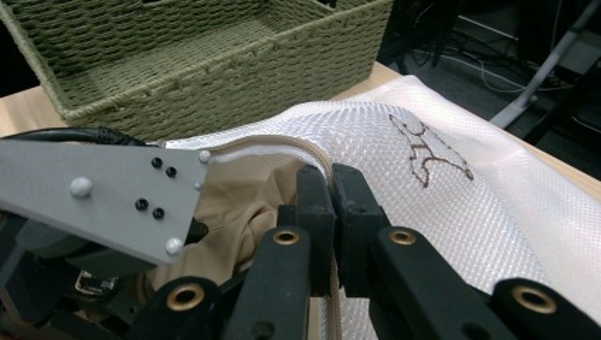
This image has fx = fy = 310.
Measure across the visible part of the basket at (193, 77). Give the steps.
Real size ≈ 38.0 cm
Opposite edges: (34, 70), (370, 70)
Size in the image = 370 - 34 = 336 px
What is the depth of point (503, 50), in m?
1.735
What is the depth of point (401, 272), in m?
0.060
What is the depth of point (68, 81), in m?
0.419
